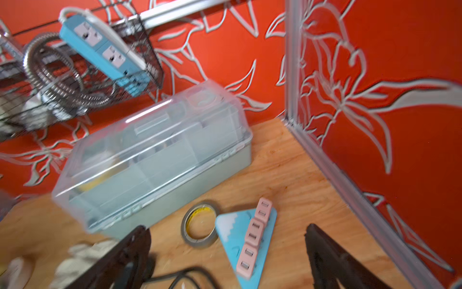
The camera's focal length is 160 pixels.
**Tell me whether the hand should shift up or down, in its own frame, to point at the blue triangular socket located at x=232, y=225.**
Down.

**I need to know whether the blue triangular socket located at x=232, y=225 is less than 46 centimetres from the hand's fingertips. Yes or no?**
Yes.

